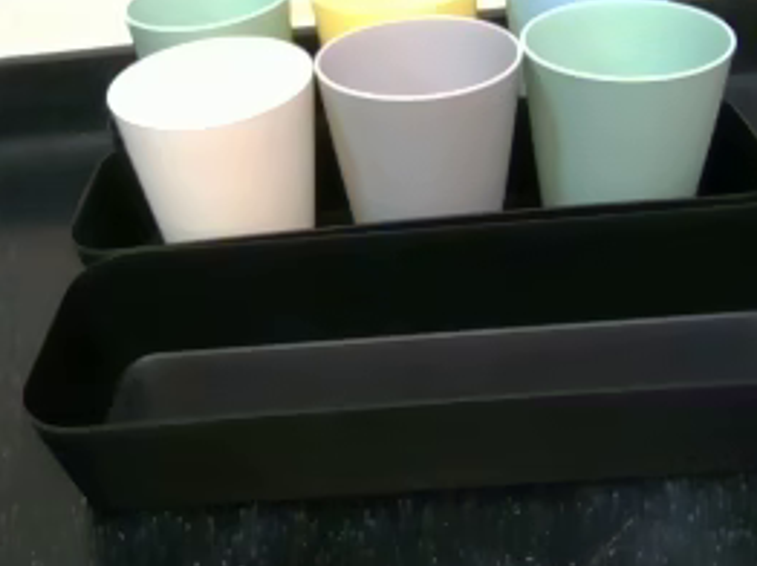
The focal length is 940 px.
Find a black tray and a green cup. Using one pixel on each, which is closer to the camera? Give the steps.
Black tray: at (700, 336), depth: about 33.8 cm
Green cup: at (625, 56), depth: about 38.5 cm
Comparison: 33.8 < 38.5
Closer: black tray
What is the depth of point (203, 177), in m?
0.33
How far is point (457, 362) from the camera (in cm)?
33.7
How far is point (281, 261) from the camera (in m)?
0.34
